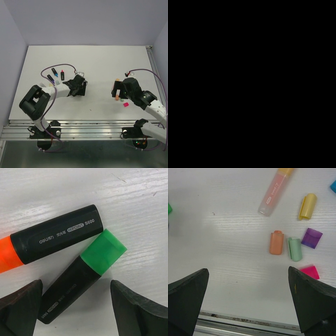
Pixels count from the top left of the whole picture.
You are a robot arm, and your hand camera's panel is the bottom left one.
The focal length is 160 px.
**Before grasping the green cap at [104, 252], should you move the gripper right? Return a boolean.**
true

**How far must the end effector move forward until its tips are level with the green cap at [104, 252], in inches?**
0.3 inches

